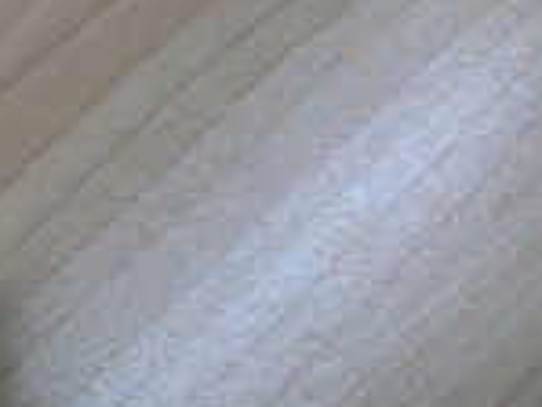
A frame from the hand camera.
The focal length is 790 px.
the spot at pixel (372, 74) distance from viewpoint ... 11.7 cm
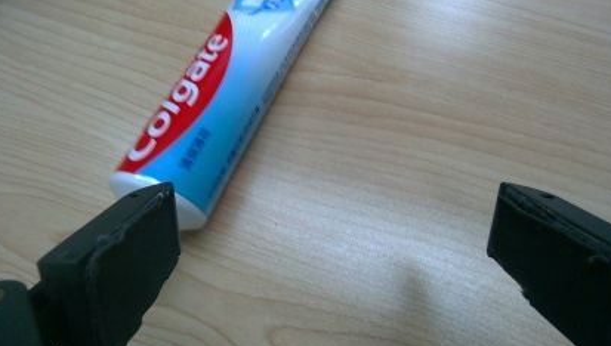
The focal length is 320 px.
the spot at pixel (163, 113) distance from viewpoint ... 12.3 cm
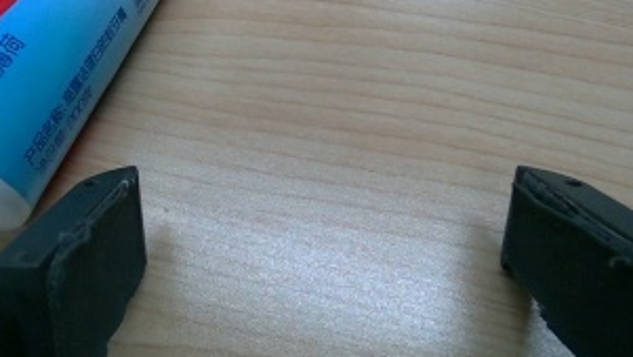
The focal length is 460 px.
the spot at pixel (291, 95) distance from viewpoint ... 12.6 cm
